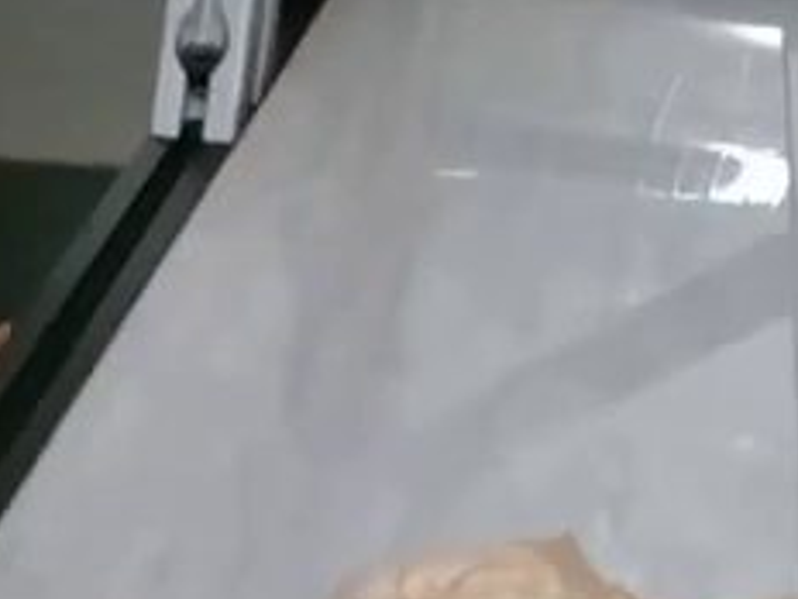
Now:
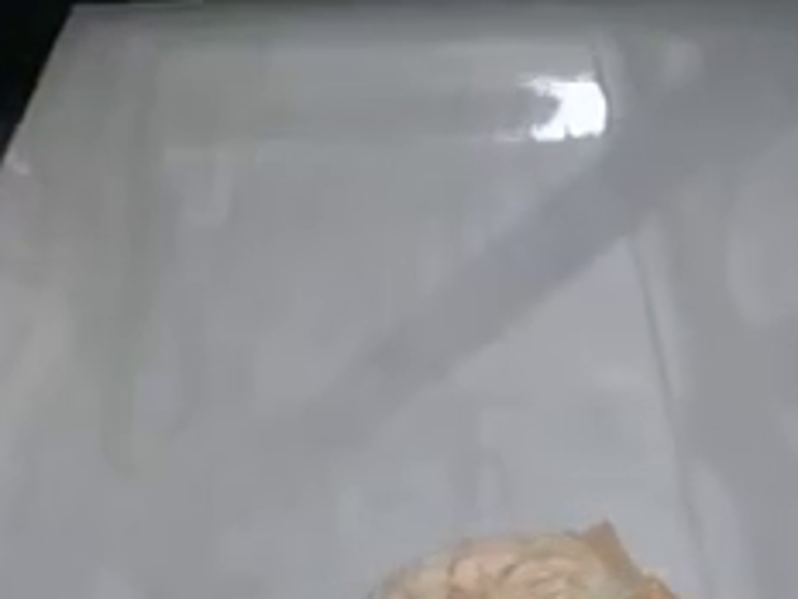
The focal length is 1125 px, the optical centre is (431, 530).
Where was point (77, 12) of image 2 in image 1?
out of view
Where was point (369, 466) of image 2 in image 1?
[657, 406]
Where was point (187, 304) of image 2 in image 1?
[471, 217]
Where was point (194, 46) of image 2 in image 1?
out of view
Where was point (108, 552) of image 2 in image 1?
[371, 441]
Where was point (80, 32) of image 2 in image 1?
out of view
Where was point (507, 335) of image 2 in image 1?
out of view
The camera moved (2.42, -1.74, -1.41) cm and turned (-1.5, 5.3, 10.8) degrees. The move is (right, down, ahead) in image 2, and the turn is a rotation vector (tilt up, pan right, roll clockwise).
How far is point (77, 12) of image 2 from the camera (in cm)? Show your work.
Match in image 1: out of view, so can't triangulate
Estimated depth ≈ 30.3 cm
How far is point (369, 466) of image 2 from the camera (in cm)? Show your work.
Match in image 1: (657, 406)
Lens distortion: small
Corrected for the turn = (657, 406) rotated by (1.5, -5.3, -10.8) degrees = (522, 348)
Shift in x = 522 - 369 = 153 px
Pixels from centre = 522 - 431 = 91 px
Depth = (focal length × move right - pixels from centre × move ahead) / shift = (1125 × 2.42 - 91 × (-1.41)) / 153 = (2722.5 - (-128.31)) / 153 = 2850.81 / 153 = 18.6 cm
